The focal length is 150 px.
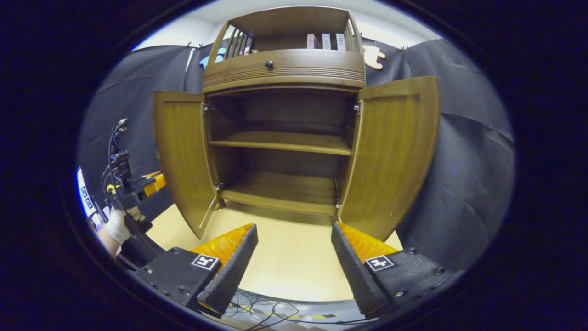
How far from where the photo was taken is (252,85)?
1.252 ft

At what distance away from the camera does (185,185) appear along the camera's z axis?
34.2 cm

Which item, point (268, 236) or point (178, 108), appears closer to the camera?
point (178, 108)

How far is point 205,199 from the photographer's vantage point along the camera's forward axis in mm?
462

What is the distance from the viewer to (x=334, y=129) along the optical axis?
0.741 m

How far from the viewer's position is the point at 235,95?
0.524 m

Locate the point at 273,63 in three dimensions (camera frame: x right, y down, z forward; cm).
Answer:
(-6.7, -36.7, 33.5)

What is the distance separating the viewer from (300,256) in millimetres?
447

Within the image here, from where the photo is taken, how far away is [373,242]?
0.095m

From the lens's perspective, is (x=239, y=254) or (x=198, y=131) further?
(x=198, y=131)

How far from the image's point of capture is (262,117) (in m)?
0.758

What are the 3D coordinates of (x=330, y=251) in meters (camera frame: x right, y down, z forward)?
(0.135, 0.359, 0.470)

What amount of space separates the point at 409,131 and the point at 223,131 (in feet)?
2.205

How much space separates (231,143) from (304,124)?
16.43 inches

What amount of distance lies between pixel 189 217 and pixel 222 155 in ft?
1.259

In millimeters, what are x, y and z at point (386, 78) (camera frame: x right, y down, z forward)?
(656, -737, 695)

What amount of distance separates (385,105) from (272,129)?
64.5 centimetres

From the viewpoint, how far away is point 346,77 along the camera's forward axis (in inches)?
12.93

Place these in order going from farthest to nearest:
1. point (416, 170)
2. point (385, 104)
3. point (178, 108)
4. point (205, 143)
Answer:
point (205, 143)
point (178, 108)
point (385, 104)
point (416, 170)

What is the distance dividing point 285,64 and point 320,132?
0.474m

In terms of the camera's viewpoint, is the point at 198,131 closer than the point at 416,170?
No

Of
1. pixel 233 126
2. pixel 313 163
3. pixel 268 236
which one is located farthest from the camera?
pixel 313 163

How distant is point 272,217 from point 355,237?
0.606 metres
